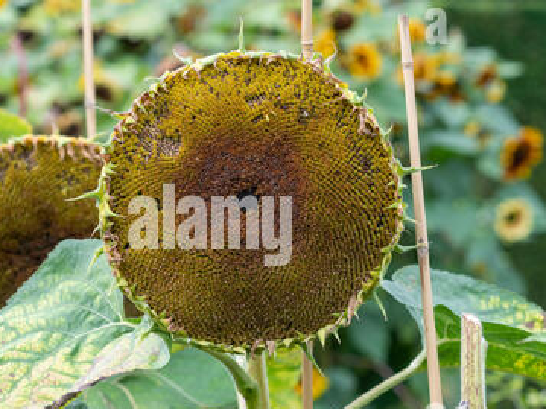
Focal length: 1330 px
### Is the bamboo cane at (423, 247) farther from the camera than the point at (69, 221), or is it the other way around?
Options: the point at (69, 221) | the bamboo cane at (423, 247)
the point at (69, 221)

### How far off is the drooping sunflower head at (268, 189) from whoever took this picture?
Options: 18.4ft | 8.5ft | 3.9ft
3.9ft

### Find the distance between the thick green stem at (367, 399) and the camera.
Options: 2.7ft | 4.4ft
4.4ft

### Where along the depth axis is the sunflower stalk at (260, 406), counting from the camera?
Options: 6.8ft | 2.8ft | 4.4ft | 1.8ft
4.4ft

